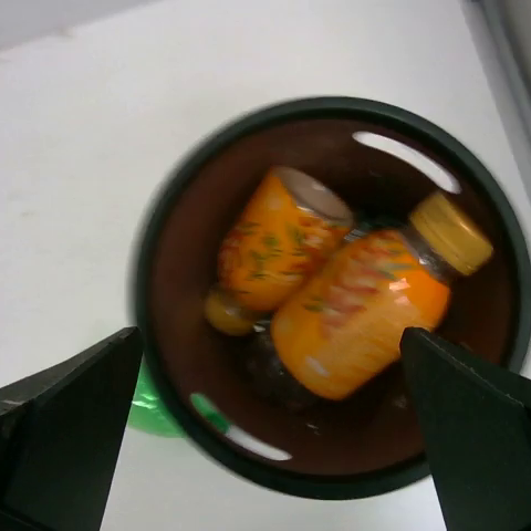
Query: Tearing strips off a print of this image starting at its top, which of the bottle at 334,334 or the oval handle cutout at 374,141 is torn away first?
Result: The oval handle cutout.
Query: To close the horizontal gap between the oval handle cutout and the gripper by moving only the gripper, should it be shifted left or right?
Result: Right.
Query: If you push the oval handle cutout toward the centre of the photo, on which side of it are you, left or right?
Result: Right.
